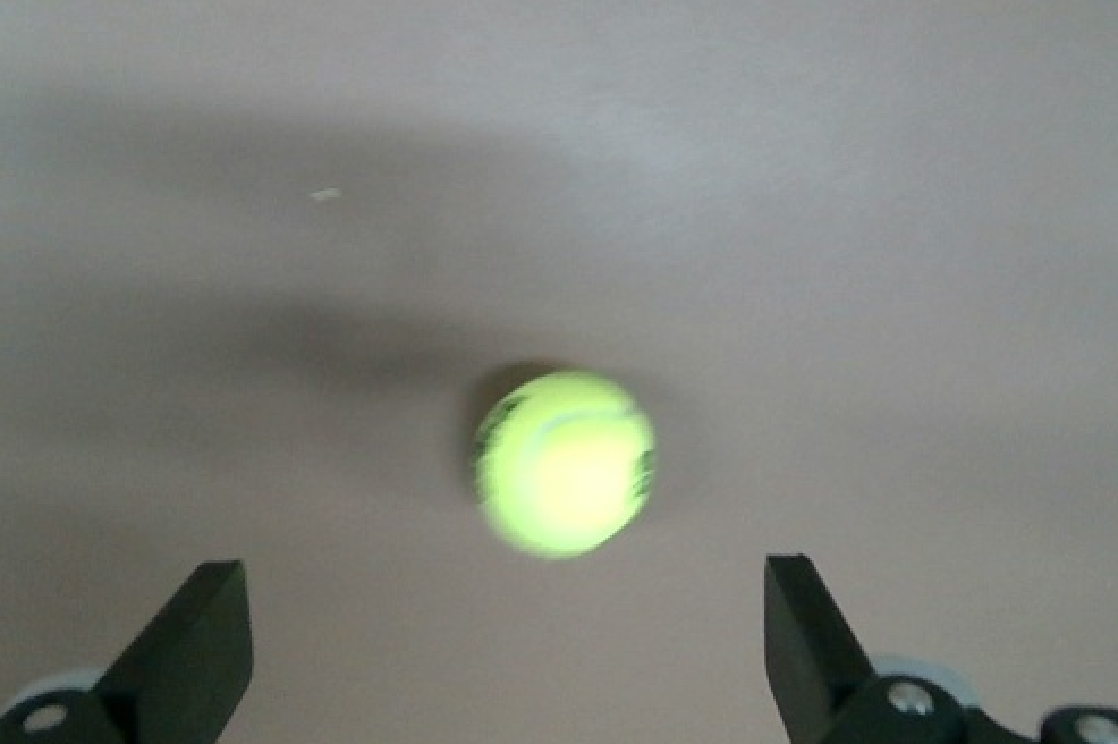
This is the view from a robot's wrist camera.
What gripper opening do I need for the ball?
7.0 cm

